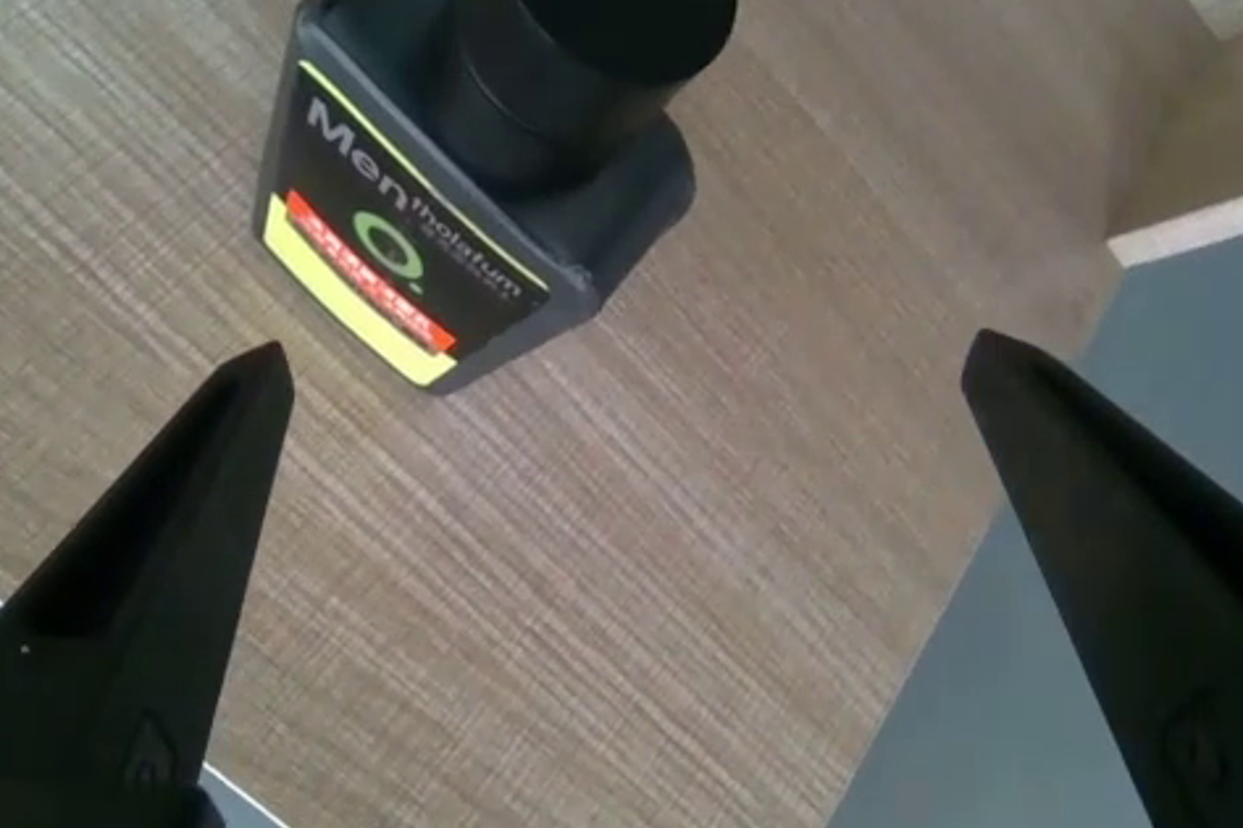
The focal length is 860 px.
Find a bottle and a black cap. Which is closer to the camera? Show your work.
Bottle: pixel (474, 187), depth ≈ 12.9 cm
Black cap: pixel (592, 19), depth ≈ 9.9 cm
Compare the depths: 9.9 < 12.9
Answer: black cap
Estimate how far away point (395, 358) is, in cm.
20.7
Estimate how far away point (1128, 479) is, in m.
0.088
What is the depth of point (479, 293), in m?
0.154
